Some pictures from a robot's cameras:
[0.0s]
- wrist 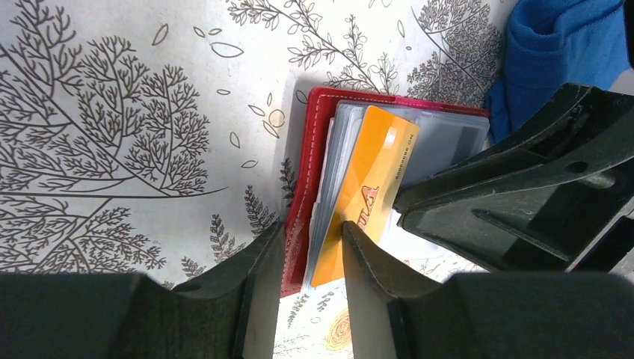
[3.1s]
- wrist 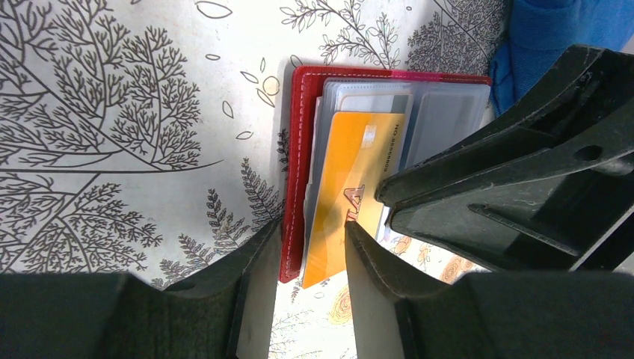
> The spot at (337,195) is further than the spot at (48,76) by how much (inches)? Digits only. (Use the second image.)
2.5
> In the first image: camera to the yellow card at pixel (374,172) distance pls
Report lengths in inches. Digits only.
6.0
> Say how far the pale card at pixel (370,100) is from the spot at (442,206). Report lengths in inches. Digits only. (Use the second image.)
2.2
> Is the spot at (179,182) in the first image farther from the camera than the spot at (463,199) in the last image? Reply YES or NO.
NO.
